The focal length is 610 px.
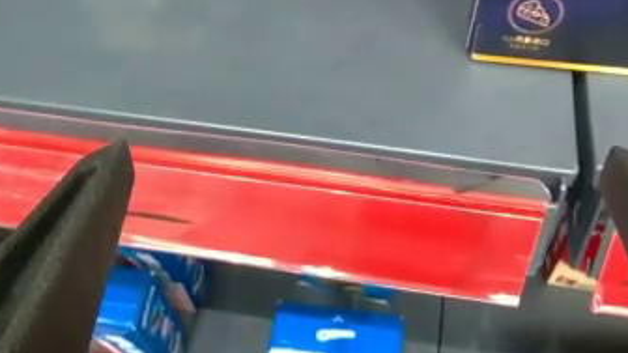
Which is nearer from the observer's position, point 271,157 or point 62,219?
point 62,219

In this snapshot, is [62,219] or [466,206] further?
[466,206]

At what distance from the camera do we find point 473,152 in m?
0.19

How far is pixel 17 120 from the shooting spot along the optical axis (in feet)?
0.70

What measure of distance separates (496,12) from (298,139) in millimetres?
77

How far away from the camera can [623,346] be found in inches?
21.83

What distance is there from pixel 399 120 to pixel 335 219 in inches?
1.55

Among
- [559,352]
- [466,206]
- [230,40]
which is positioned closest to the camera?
[466,206]

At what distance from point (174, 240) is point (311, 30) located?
9.3cm

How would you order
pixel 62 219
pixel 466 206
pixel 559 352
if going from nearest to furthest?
pixel 62 219, pixel 466 206, pixel 559 352

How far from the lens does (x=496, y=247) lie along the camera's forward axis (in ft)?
0.65

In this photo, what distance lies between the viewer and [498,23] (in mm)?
202

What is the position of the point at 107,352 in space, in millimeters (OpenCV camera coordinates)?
(-172, 147, 510)

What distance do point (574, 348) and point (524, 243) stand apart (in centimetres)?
42.5

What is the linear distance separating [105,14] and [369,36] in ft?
0.34

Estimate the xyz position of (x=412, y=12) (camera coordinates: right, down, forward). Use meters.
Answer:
(0.038, -0.063, 0.233)

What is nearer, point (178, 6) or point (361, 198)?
point (361, 198)

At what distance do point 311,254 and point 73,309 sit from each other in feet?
0.42

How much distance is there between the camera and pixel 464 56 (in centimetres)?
21.8

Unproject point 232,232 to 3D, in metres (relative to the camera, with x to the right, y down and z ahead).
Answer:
(-0.029, 0.020, 0.217)

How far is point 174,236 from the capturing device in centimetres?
22.3

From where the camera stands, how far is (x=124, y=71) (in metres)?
0.22

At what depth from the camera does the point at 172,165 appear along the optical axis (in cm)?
20.6
